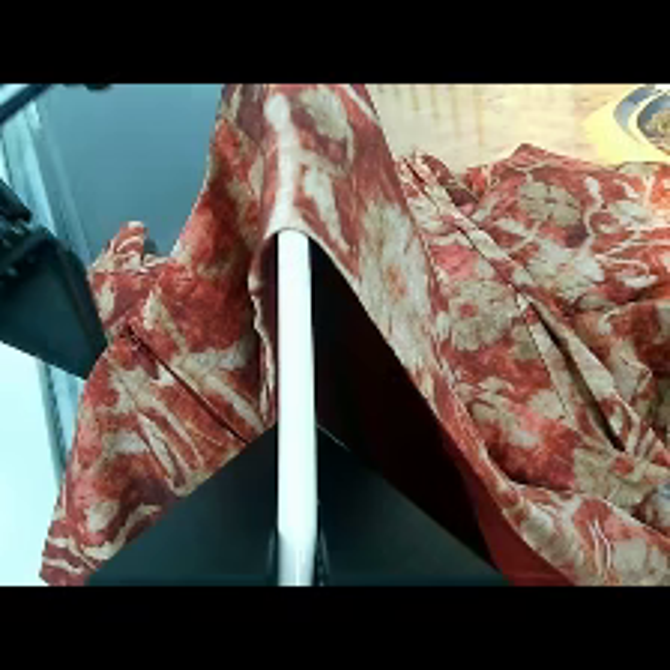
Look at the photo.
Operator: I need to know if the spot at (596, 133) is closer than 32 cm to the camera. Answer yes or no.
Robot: no
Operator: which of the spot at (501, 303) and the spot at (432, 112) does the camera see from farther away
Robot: the spot at (432, 112)
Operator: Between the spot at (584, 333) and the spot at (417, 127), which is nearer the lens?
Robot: the spot at (584, 333)
